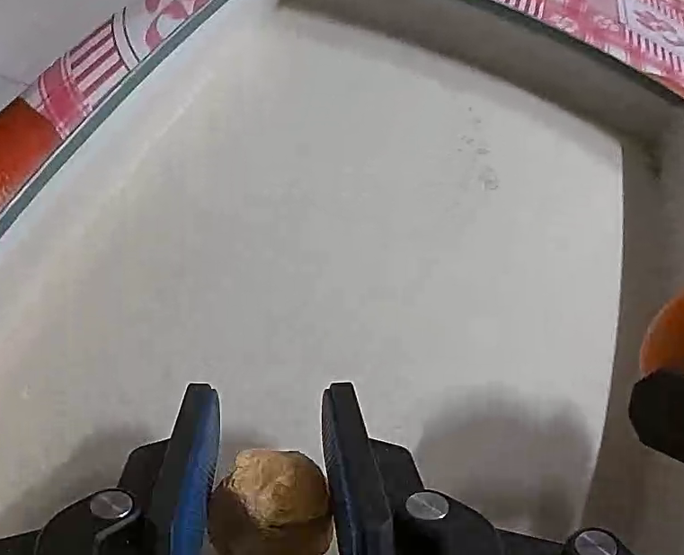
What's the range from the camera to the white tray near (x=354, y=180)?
Around 0.197m.
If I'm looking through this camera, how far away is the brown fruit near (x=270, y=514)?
It's 0.096m away.
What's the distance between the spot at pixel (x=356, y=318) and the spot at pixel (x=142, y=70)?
Straight line: 0.107m.
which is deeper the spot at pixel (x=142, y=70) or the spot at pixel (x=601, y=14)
The spot at pixel (x=601, y=14), by depth.
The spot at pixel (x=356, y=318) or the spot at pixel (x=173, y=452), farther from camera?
The spot at pixel (x=356, y=318) is further away.
